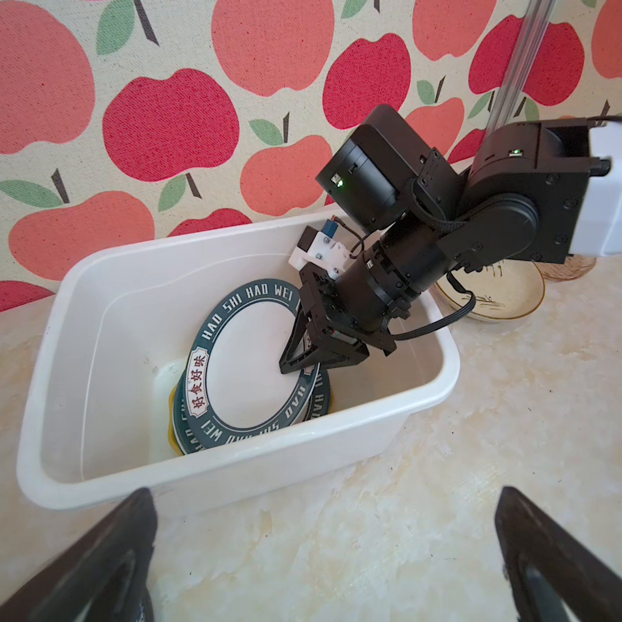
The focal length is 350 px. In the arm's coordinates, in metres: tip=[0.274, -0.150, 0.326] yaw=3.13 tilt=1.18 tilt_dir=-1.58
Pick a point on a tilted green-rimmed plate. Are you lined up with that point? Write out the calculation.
Tilted green-rimmed plate: pixel (251, 371)
Spot straight below the gripper: (324, 593)
Error right in the picture ≈ -0.082 m
Error up in the picture ≈ 0.183 m
Picture right, in the arm's axes = (cos(yaw), sin(yaw)) = (cos(3.13), sin(3.13)) = (-1.000, 0.012)
Picture up, in the arm's axes = (-sin(yaw), cos(yaw)) = (-0.012, -1.000)
Move = error right × picture right + error up × picture up = -0.082 × (-1.000, 0.012) + 0.183 × (-0.012, -1.000) = (0.080, -0.184) m
Goal = tip + move = (0.274, -0.150) + (0.080, -0.184) = (0.354, -0.334) m
Distance to move = √(0.080² + (-0.184)²) = 0.201 m
Lined up (within 0.02 m)? 0.201 ≥ 0.02, so no
